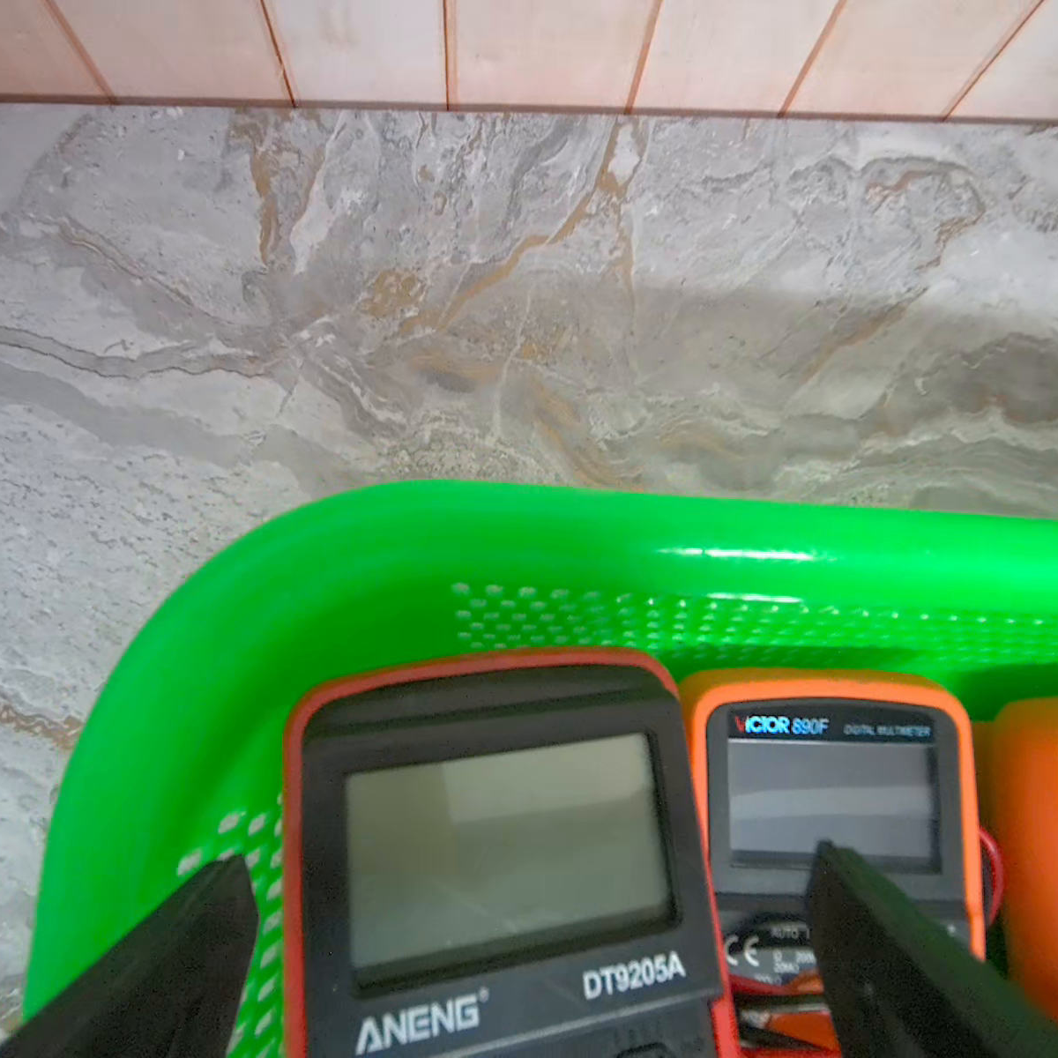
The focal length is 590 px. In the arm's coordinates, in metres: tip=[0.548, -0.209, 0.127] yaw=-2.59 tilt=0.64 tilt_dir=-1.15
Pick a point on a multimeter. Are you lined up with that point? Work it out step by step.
Multimeter: pixel (501, 912)
Going straight down, the gripper lands at: (520, 838)
Gap right in the picture ≈ -0.004 m
Gap up in the picture ≈ -0.012 m
Picture right, in the arm's axes = (cos(yaw), sin(yaw)) = (cos(-2.59), sin(-2.59)) = (-0.852, -0.524)
Picture up, in the arm's axes = (-sin(yaw), cos(yaw)) = (0.524, -0.852)
Move = gap right × picture right + gap up × picture up = -0.004 × (-0.852, -0.524) + (-0.012) × (0.524, -0.852) = (-0.003, 0.012) m
New position = tip + move = (0.548, -0.209) + (-0.003, 0.012) = (0.545, -0.197) m
Distance to move = √((-0.003)² + 0.012²) = 0.012 m
Lined up (within 0.02 m)? 0.012 < 0.02, so yes
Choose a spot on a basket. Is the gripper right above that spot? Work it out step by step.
Basket: pixel (1006, 607)
Going straight down, the gripper lands at: (520, 838)
Gap right in the picture ≈ 0.105 m
Gap up in the picture ≈ 0.042 m
Picture right, in the arm's axes = (cos(yaw), sin(yaw)) = (cos(-2.59), sin(-2.59)) = (-0.852, -0.524)
Picture up, in the arm's axes = (-sin(yaw), cos(yaw)) = (0.524, -0.852)
Move = gap right × picture right + gap up × picture up = 0.105 × (-0.852, -0.524) + 0.042 × (0.524, -0.852) = (-0.067, -0.091) m
New position = tip + move = (0.548, -0.209) + (-0.067, -0.091) = (0.481, -0.300) m
Distance to move = √((-0.067)² + (-0.091)²) = 0.113 m
Lined up (within 0.02 m)? 0.113 ≥ 0.02, so no
